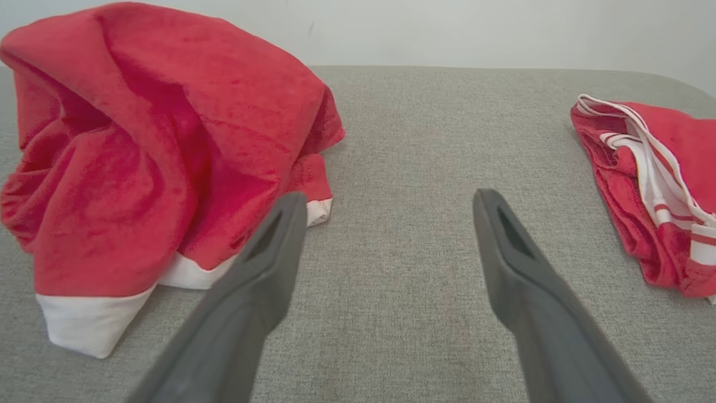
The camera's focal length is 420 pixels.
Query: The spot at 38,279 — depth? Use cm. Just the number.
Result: 20
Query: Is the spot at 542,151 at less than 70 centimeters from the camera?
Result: Yes.
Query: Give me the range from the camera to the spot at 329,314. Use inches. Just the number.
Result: 8
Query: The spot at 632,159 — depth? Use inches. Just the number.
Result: 10
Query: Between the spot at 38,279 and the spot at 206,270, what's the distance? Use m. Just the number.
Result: 0.07
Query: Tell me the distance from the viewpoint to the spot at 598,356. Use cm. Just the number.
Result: 6
